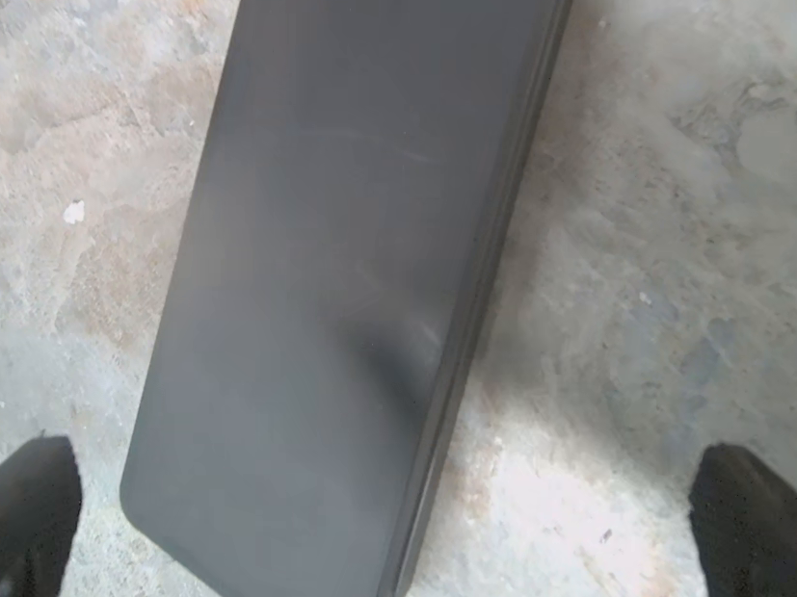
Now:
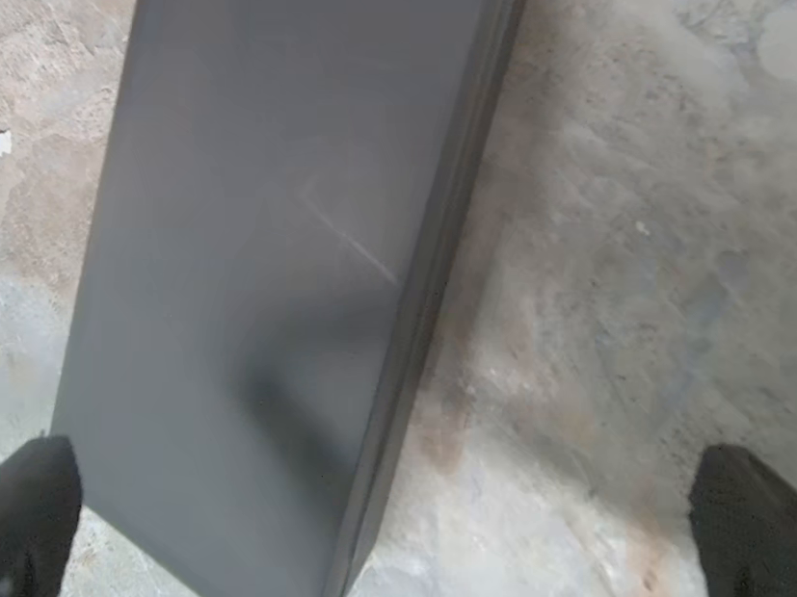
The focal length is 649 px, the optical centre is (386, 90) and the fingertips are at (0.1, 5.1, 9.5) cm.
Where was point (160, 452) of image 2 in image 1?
[225, 490]
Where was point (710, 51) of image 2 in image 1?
[698, 149]
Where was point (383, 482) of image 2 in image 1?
[421, 523]
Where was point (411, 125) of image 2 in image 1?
[451, 208]
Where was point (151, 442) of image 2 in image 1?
[217, 482]
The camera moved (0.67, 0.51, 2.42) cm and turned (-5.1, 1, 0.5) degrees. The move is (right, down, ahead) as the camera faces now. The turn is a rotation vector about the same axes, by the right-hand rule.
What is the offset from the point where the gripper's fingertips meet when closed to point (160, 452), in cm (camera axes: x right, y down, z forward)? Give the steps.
Match in image 1: (225, 490)
Lens distortion: small
Without the rotation = (225, 490) rotated by (5.1, -1, -0.5) degrees = (224, 417)
Shift in x = 224 - 160 = 64 px
Pixels from centre = 224 - 386 = -162 px
Depth = (focal length * move right - pixels from centre * move ahead) / shift = (649 * 0.67 - (-162) * 2.42) / 64 = (434.83 - (-392.04)) / 64 = 826.87 / 64 = 12.9 cm
Right of the camera ≈ -4.5 cm
Down from the camera ≈ 6.7 cm
Offset = (right, down, depth) - fingertips = (-4.5, 6.7, 12.9) - (0.1, 5.1, 9.5) = (-4.6, 1.6, 3.4) cm
Between the fingers? no
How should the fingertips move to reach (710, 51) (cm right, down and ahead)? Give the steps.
Match in image 1: (698, 149)
Lens distortion: small, but non-square pixels can throw off triangulation
Depth by eye ≈ 11.1 cm
Right of the camera = (x - centre x) * depth / focal length = (710 - 386) * 11.1 / 649 = 5.5 cm
Down from the camera = (y - centre y) * depth / focal length = (51 - 90) * 11.1 / 649 = -0.7 cm
Offset = (right, down, depth) - fingertips = (5.5, -0.7, 11.1) - (0.1, 5.1, 9.5) = (5.4, -5.8, 1.6) cm
Between the fingers? no
